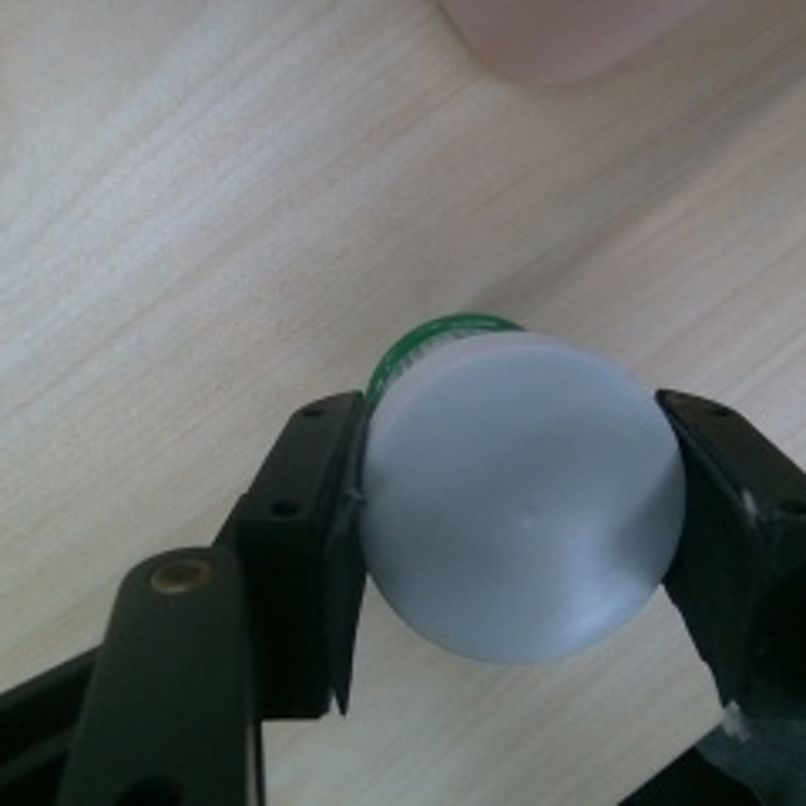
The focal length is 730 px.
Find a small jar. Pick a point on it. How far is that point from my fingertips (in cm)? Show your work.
Where the fingertips would meet: at (506, 445), depth ≈ 11.2 cm
Small jar: at (518, 488), depth ≈ 8.4 cm
Forward = object depth − fingertip depth = 8.4 − 11.2 = -2.8 cm
Right of the fingertips ≈ -0.1 cm
Down from the fingertips ≈ 0.3 cm
Distance = √(forward² + right² + down²) = √((-2.8)² + (-0.1)² + 0.3²) = 2.8 cm
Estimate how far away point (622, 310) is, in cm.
18.9
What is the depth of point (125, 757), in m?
0.05
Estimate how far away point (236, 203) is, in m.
0.17
